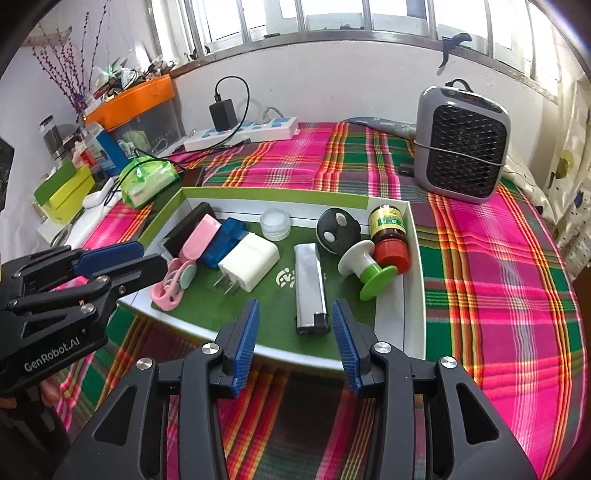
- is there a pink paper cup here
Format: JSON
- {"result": false}
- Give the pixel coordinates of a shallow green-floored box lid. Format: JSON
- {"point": [413, 258]}
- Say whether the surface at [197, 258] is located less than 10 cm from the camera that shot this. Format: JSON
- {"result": false}
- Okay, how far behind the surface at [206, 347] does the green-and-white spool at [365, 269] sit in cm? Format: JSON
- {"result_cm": 7.4}
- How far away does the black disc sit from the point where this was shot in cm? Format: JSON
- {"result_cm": 18.7}
